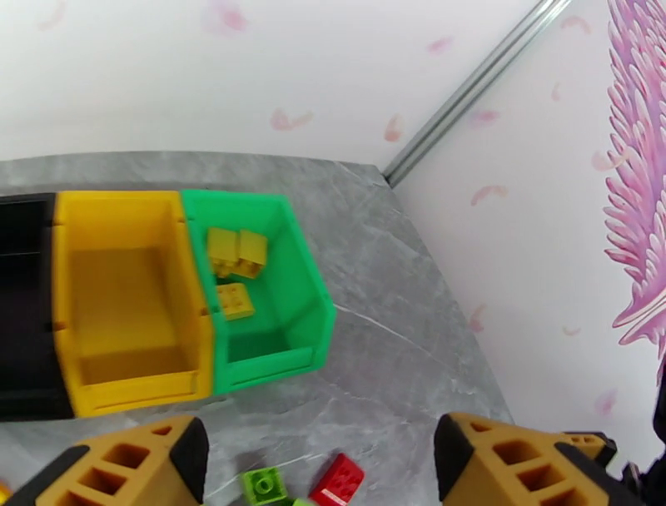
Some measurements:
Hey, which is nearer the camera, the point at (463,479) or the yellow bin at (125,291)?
The point at (463,479).
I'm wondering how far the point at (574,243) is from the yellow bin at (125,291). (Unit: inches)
25.3in.
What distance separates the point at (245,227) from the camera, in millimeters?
380mm.
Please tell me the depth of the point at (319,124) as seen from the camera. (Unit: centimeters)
52.1cm.
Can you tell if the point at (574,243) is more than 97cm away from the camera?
No.
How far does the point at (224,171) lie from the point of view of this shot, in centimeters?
46.2cm.
